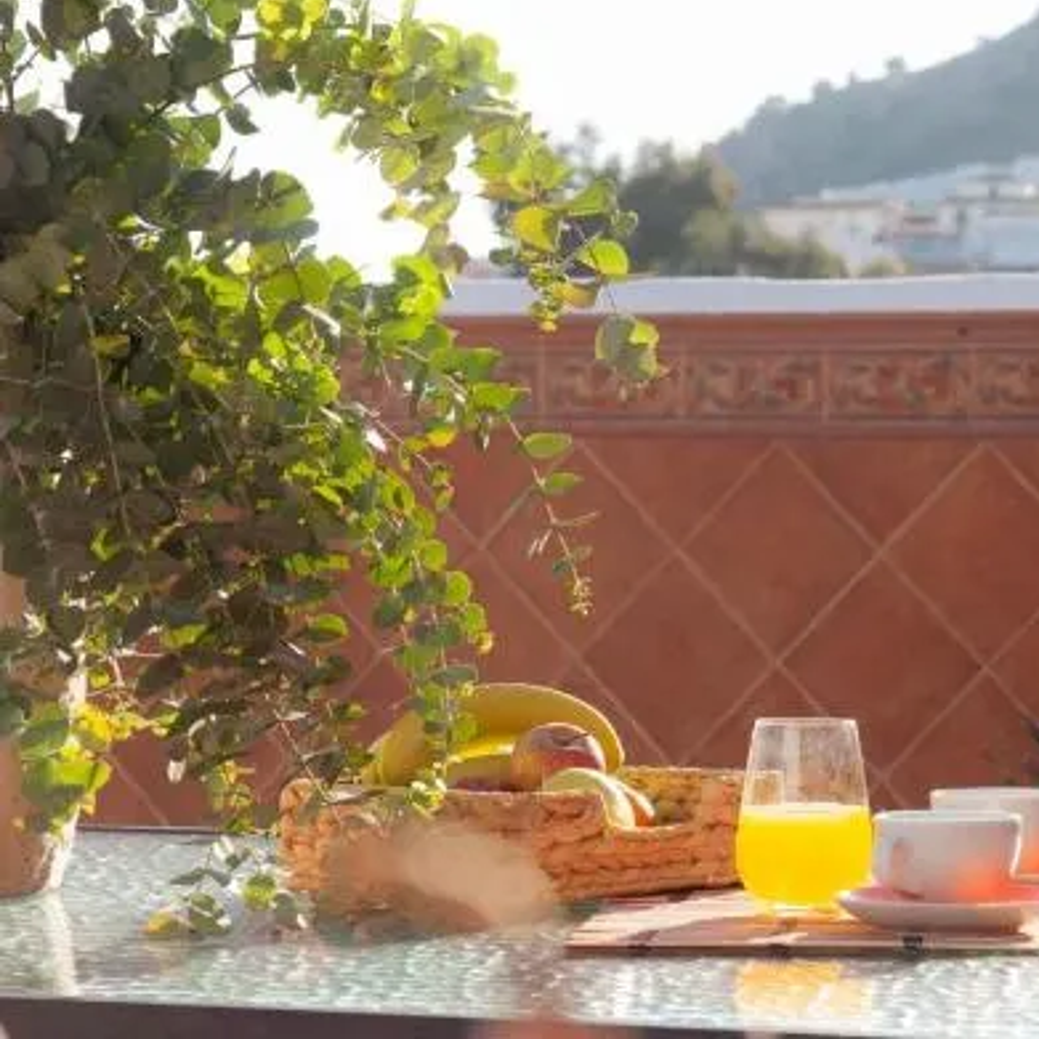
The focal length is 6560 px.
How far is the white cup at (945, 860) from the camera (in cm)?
402.4
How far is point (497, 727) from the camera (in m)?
4.324
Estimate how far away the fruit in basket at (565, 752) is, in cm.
418.0
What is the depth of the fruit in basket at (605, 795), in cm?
414.0
